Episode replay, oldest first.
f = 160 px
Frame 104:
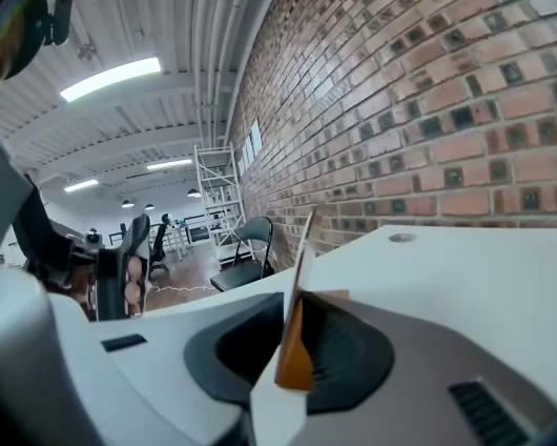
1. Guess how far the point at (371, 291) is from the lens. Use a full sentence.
From the lens, the point at (371, 291) is about 6.8 inches away.
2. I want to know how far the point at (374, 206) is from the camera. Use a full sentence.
The distance from the camera to the point at (374, 206) is 17.7 inches.
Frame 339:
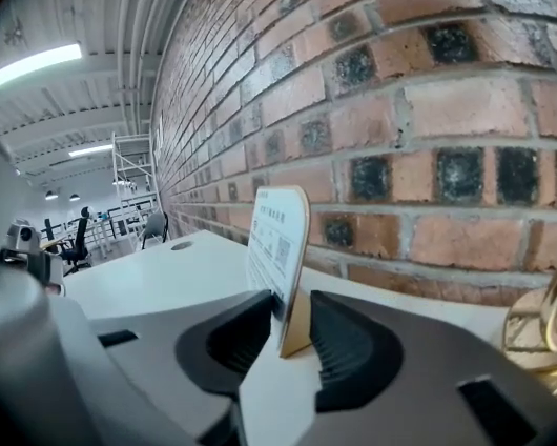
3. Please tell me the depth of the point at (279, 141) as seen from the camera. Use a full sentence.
As far as I can tell, the point at (279, 141) is 8.4 inches from the camera.
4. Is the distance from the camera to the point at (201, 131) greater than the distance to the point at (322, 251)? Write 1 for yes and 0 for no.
1
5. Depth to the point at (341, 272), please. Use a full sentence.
The point at (341, 272) lies at roughly 7.9 inches from the camera.
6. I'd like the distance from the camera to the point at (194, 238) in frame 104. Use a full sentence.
From where the picture was taken, the point at (194, 238) in frame 104 is about 183.6 inches away.
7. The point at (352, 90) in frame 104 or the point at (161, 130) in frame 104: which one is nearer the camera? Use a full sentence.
Of the point at (352, 90) in frame 104 and the point at (161, 130) in frame 104, the one in front from the camera's view is the point at (352, 90) in frame 104.
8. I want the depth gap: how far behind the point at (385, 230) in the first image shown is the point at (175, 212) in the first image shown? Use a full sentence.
The extra depth of the point at (175, 212) in the first image shown over the point at (385, 230) in the first image shown is 161.9 inches.
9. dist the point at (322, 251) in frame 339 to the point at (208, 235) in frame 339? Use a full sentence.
The actual distance between the point at (322, 251) in frame 339 and the point at (208, 235) in frame 339 is close to 13.4 inches.
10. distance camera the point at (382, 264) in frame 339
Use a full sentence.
The point at (382, 264) in frame 339 is at a depth of 6.1 inches.
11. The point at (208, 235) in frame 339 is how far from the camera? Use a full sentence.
From the lens, the point at (208, 235) in frame 339 is about 17.1 inches away.
